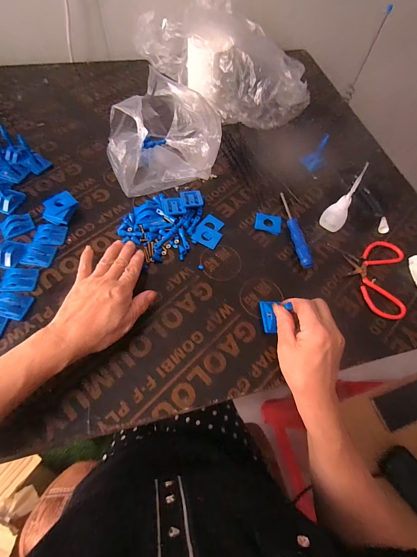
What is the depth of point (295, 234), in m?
0.430
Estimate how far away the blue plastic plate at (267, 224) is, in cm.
44.9
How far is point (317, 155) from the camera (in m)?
0.487
